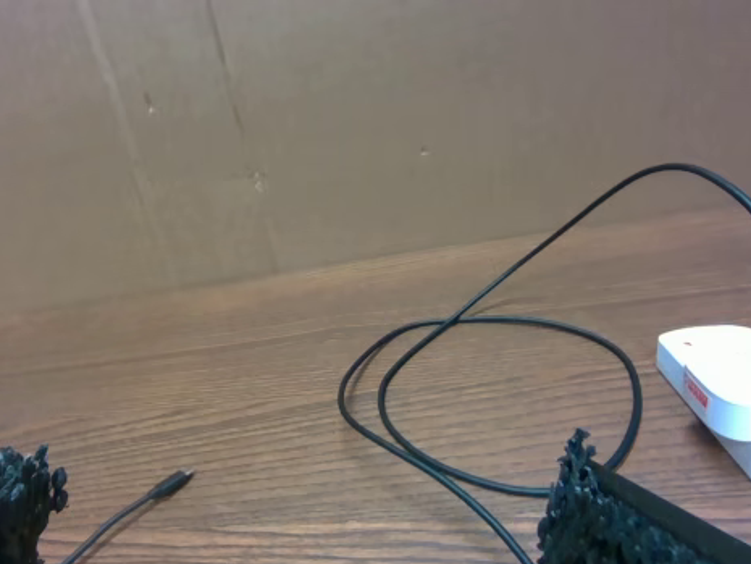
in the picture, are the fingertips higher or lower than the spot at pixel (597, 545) higher
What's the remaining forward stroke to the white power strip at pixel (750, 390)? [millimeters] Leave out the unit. 143
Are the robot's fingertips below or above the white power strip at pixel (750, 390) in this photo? below
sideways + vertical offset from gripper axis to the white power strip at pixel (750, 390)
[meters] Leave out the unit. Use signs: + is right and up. [0.221, -0.081]
